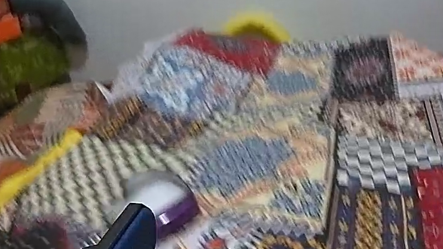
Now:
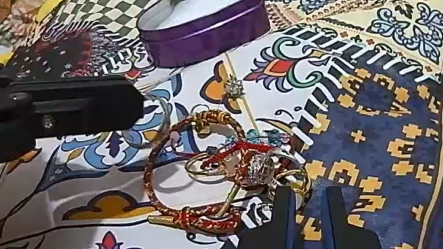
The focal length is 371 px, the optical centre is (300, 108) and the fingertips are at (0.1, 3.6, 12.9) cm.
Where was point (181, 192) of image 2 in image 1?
out of view
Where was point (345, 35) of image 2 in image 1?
[254, 214]
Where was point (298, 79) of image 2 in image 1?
out of view
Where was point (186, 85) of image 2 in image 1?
out of view
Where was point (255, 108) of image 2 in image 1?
out of view
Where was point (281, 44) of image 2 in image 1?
[214, 228]
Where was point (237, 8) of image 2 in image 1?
[177, 203]
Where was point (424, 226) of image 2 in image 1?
out of view
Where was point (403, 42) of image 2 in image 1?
[294, 211]
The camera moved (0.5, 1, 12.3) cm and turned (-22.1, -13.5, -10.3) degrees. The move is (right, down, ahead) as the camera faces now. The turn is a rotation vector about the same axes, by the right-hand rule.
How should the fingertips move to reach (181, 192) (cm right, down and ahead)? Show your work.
In image 1: out of view, so can't triangulate
Depth by eye ≈ 14.9 cm
Right of the camera ≈ -5.1 cm
Down from the camera ≈ 3.6 cm
From the fingertips = (right, down, depth) - fingertips = (-5.1, 3.6, 14.9) - (0.1, 3.6, 12.9) = (-5.2, 0.0, 2.0) cm
Is that point where the fingertips would close? no
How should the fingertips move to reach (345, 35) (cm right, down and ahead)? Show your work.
In image 1: (254, 214)
Lens distortion: too large to triangulate
Depth by eye ≈ 23.1 cm
Right of the camera = (x - centre x) * depth / focal length = (345 - 300) * 23.1 / 371 = 2.8 cm
Down from the camera = (y - centre y) * depth / focal length = (35 - 108) * 23.1 / 371 = -4.5 cm
From the fingertips = (right, down, depth) - fingertips = (2.8, -4.5, 23.1) - (0.1, 3.6, 12.9) = (2.7, -8.1, 10.2) cm
Is that point where the fingertips would close? no
